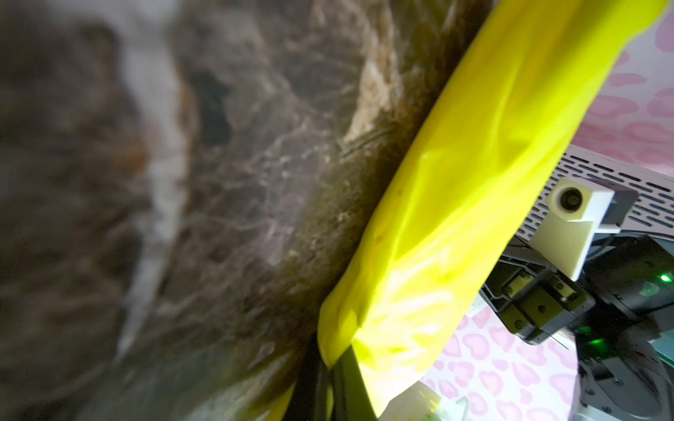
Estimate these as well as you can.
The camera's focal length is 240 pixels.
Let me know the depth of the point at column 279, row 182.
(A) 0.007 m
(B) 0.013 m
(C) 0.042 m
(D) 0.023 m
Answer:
(C)
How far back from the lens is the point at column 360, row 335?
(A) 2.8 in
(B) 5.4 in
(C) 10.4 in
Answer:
(A)
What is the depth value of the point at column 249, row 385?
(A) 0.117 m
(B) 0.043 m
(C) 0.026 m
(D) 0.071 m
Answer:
(D)
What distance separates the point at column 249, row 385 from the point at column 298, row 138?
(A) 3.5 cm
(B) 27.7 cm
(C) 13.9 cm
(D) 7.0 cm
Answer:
(D)
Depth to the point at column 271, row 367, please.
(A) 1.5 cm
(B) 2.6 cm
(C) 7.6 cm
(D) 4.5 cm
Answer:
(C)
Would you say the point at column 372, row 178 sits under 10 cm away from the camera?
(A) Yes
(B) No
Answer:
(A)
